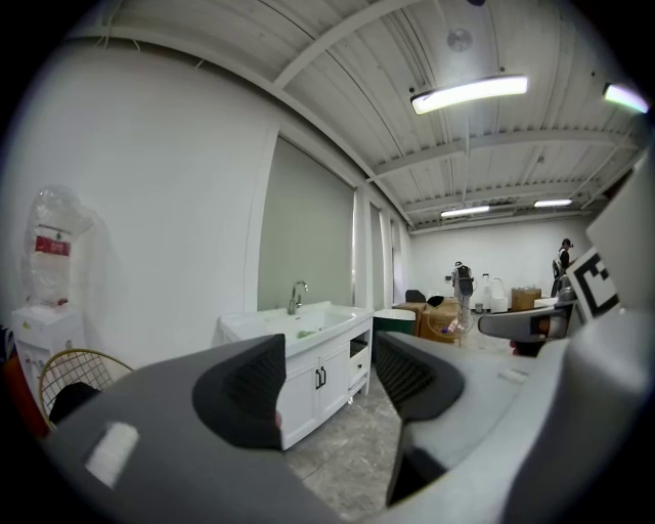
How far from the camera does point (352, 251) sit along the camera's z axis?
7.344ft

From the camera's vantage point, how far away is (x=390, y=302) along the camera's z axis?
298.8 centimetres

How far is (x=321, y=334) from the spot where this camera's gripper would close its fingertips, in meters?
0.659

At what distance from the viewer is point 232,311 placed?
820 mm

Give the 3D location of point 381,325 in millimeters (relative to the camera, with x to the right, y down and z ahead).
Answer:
(532, 688, 1498)

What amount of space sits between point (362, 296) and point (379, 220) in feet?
5.786

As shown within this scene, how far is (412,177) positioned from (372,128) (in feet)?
4.554

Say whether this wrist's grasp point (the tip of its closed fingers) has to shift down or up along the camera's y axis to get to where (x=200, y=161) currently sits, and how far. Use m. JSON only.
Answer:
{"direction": "up", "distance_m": 0.668}

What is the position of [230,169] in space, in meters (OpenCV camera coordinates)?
(-0.670, -0.614, 0.843)

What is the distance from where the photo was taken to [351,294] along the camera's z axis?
2.126m

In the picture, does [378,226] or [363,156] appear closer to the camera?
[363,156]

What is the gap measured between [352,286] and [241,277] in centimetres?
157.6

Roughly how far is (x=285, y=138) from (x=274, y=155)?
31.4cm

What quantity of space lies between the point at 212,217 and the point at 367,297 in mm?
2051

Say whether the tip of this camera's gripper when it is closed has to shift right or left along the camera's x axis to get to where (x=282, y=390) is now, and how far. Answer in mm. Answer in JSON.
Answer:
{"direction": "left", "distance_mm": 208}

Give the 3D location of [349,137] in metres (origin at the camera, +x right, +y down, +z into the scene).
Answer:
(0.249, -1.605, 1.691)

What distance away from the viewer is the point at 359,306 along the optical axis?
85.96 inches

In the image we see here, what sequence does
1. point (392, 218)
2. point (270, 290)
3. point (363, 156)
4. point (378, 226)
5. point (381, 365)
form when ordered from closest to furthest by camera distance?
point (381, 365)
point (270, 290)
point (363, 156)
point (378, 226)
point (392, 218)

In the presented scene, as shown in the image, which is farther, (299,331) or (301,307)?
(301,307)

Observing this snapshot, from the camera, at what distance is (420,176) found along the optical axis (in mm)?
2418

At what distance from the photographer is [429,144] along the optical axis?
1655 mm

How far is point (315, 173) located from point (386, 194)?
1.738 metres

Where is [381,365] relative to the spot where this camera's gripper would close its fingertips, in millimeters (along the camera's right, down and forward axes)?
(24, 14, -26)

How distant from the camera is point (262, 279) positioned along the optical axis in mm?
1139

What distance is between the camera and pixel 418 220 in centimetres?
431.9

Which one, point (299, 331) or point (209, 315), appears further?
point (299, 331)

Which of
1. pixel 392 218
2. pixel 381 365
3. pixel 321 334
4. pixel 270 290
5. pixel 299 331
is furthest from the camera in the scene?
pixel 392 218
